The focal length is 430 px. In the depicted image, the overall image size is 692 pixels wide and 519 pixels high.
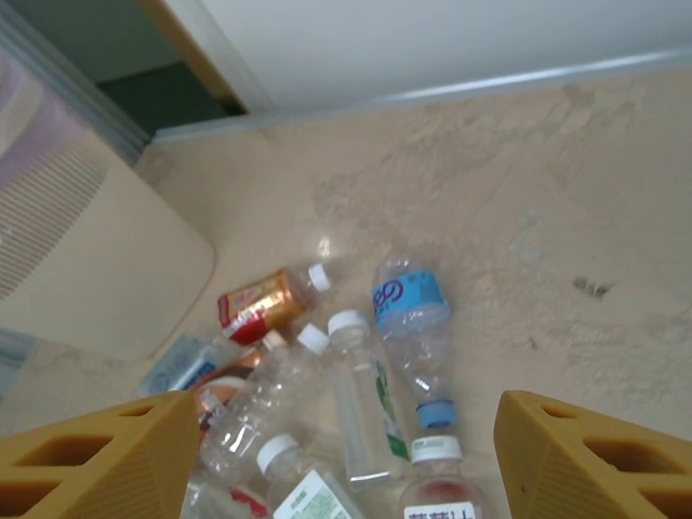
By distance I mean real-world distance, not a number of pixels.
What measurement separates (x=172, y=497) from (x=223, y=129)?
0.78m

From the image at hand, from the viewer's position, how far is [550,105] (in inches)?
19.75

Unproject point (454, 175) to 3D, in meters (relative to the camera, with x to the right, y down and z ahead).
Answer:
(0.133, -0.097, 0.510)

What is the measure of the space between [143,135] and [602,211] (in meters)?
0.85

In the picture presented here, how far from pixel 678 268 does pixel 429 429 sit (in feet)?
0.84

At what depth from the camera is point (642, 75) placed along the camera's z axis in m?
0.47

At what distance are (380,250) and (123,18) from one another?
2.95 m

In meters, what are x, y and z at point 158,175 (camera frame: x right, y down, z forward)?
(-0.347, -0.152, 0.795)

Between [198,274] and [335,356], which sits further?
[198,274]

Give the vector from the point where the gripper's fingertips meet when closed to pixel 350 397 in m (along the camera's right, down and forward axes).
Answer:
(0.006, 0.091, 0.286)

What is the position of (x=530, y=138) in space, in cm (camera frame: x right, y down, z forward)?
(21.7, -13.7, 49.1)

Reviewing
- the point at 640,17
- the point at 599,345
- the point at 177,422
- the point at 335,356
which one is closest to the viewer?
the point at 177,422

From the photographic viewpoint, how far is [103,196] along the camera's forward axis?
1.445 ft

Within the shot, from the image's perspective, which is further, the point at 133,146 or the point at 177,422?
the point at 133,146

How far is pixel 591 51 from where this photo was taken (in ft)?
1.85

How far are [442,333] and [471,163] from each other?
22.2cm

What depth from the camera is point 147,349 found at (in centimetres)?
57.0

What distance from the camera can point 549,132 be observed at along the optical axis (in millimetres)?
484

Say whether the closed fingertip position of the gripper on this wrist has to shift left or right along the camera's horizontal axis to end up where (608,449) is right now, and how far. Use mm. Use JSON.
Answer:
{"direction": "right", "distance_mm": 44}

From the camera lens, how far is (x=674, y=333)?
34.1cm

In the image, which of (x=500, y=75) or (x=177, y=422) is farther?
(x=500, y=75)

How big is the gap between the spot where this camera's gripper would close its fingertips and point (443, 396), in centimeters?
29.3

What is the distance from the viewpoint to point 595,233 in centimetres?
40.7

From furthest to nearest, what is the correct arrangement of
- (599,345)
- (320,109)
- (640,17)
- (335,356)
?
(320,109)
(640,17)
(335,356)
(599,345)

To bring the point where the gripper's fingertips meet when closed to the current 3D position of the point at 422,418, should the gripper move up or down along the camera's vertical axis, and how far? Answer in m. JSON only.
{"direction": "down", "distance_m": 0.102}

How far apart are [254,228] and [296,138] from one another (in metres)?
0.17

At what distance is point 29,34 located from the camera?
709mm
